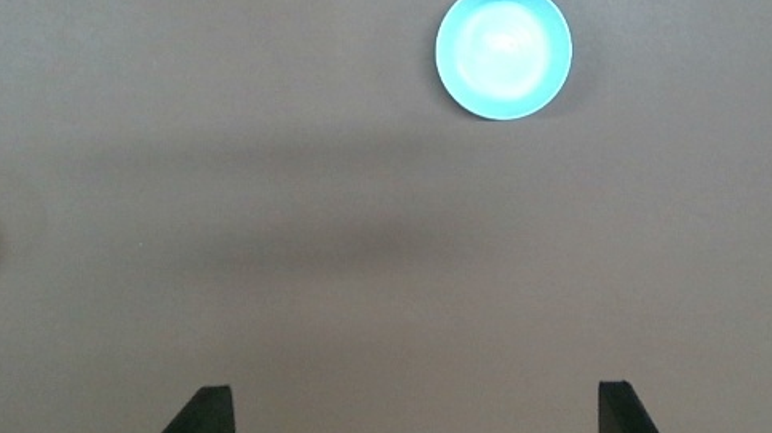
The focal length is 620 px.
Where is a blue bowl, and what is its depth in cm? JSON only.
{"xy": [504, 51], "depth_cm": 57.7}
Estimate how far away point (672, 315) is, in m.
0.62
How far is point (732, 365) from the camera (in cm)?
62.9
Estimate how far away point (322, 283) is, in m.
0.63
